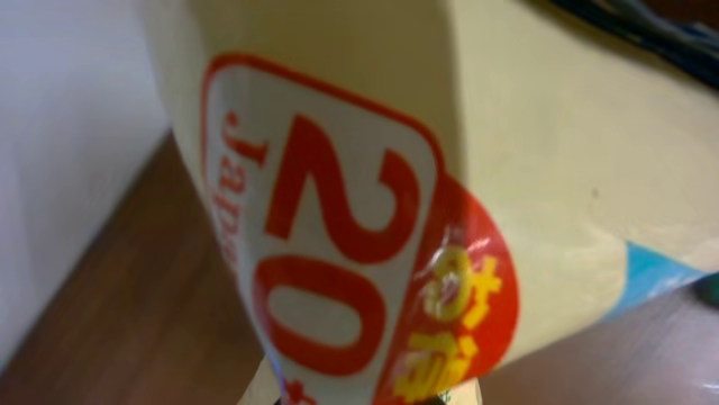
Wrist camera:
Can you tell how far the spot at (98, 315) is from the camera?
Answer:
approximately 33 centimeters
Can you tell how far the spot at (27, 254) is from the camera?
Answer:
approximately 30 centimeters
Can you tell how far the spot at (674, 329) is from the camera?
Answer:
approximately 24 centimeters
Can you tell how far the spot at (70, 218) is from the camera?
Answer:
approximately 31 centimeters
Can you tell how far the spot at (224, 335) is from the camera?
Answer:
approximately 30 centimeters
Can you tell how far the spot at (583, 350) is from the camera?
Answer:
approximately 25 centimeters
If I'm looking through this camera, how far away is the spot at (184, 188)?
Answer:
approximately 33 centimeters
